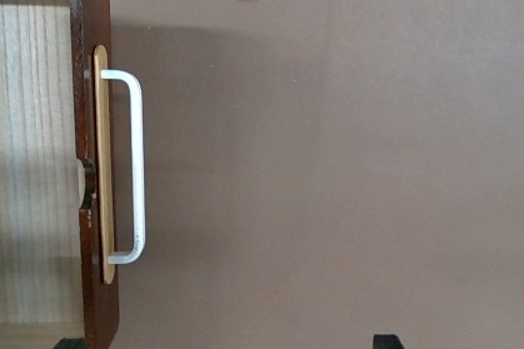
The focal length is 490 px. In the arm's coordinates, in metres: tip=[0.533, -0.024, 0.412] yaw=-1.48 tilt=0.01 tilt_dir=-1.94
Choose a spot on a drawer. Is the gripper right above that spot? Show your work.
Drawer: at (4, 159)
Going straight down, the gripper lands at: (248, 151)
Offset right in the picture ≈ -0.219 m
Offset up in the picture ≈ 0.015 m
Picture right, in the arm's axes = (cos(yaw), sin(yaw)) = (cos(-1.48), sin(-1.48)) = (0.091, -0.996)
Picture up, in the arm's axes = (-sin(yaw), cos(yaw)) = (0.996, 0.091)
Move = offset right × picture right + offset up × picture up = -0.219 × (0.091, -0.996) + 0.015 × (0.996, 0.091) = (-0.005, 0.219) m
New position = tip + move = (0.533, -0.024) + (-0.005, 0.219) = (0.528, 0.195) m
Length of the move = √((-0.005)² + 0.219²) = 0.219 m
Lined up (within 0.02 m)? 0.219 ≥ 0.02, so no
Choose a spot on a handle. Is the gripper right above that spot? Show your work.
Handle: at (136, 166)
Going straight down, the gripper lands at: (248, 151)
Offset right in the picture ≈ -0.095 m
Offset up in the picture ≈ 0.009 m (measured in the arm's xy plane; from this camera angle, the point appears below the landing spot)
Picture right, in the arm's axes = (cos(yaw), sin(yaw)) = (cos(-1.48), sin(-1.48)) = (0.091, -0.996)
Picture up, in the arm's axes = (-sin(yaw), cos(yaw)) = (0.996, 0.091)
Move = offset right × picture right + offset up × picture up = -0.095 × (0.091, -0.996) + 0.009 × (0.996, 0.091) = (0.000, 0.095) m
New position = tip + move = (0.533, -0.024) + (0.000, 0.095) = (0.533, 0.071) m
Length of the move = √(0.000² + 0.095²) = 0.095 m
Lined up (within 0.02 m)? 0.095 ≥ 0.02, so no
